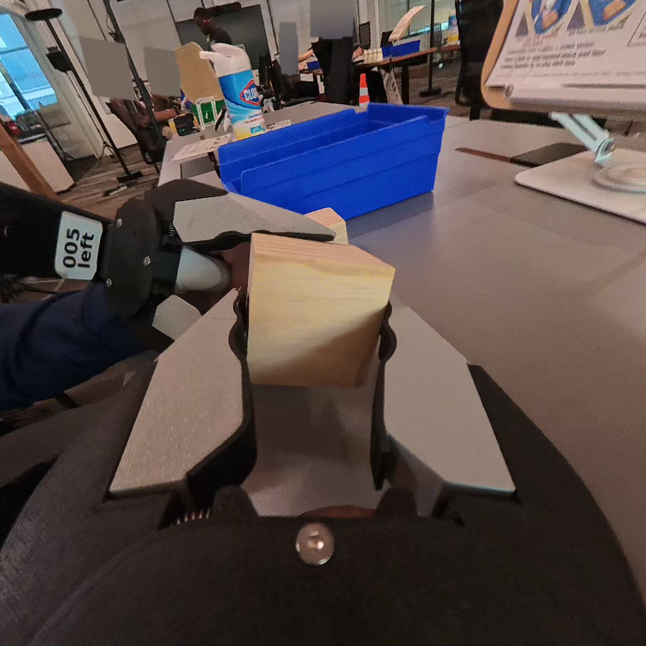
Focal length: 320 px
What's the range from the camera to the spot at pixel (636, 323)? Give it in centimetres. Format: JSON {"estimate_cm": 24}
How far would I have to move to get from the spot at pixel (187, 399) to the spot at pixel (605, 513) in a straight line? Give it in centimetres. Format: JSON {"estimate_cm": 20}
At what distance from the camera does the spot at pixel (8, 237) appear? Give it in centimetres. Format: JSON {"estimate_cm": 15}
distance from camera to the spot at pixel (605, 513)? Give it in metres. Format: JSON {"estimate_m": 0.16}
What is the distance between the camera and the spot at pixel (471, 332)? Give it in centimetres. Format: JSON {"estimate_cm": 26}
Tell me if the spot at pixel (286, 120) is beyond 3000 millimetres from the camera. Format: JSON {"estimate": false}
